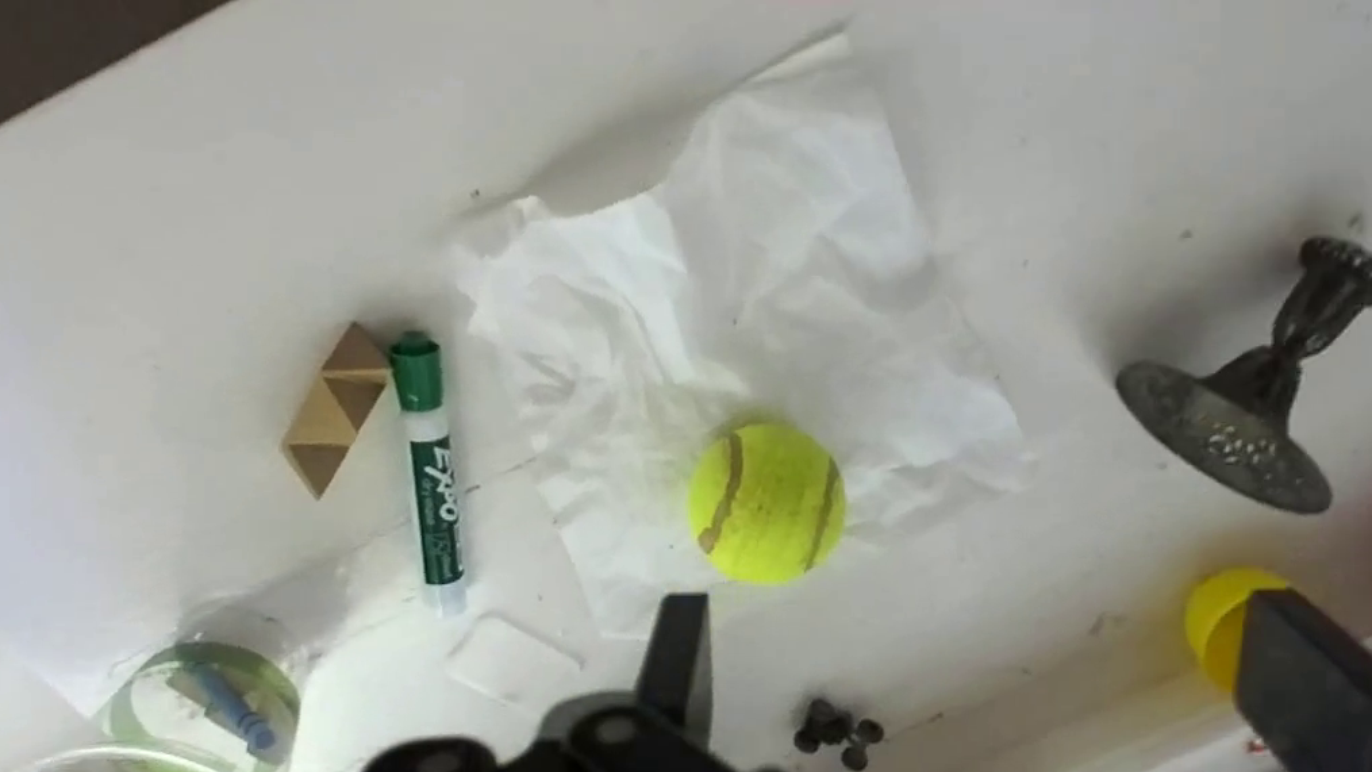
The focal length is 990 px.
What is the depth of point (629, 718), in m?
0.115
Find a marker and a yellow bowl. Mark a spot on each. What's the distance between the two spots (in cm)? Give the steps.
Marker: at (431, 473), depth: about 38.0 cm
Yellow bowl: at (1223, 614), depth: about 45.8 cm
Offset in the image plane: about 34.3 cm
Depth offset = 45.8 - 38.0 = 7.8 cm
Total distance = sqrt(offset in the image plane^2 + depth offset^2) = sqrt(34.3^2 + 7.8^2) = 35.2 cm
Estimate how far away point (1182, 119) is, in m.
0.375
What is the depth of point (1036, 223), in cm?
38.6
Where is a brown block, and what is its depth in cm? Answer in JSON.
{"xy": [337, 408], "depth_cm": 35.8}
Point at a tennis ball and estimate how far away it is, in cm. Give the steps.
Location: (768, 504)
Opposite edges: (767, 419), (767, 584)
Apparent size = 584 - 419 = 165 px
True size: about 6.3 cm
Depth = focal length * true size / apparent size = 990 * 6.3 / 165 = 37.8 cm
